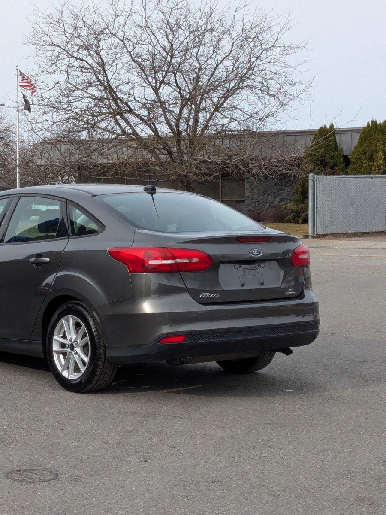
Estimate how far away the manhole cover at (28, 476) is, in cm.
445.3
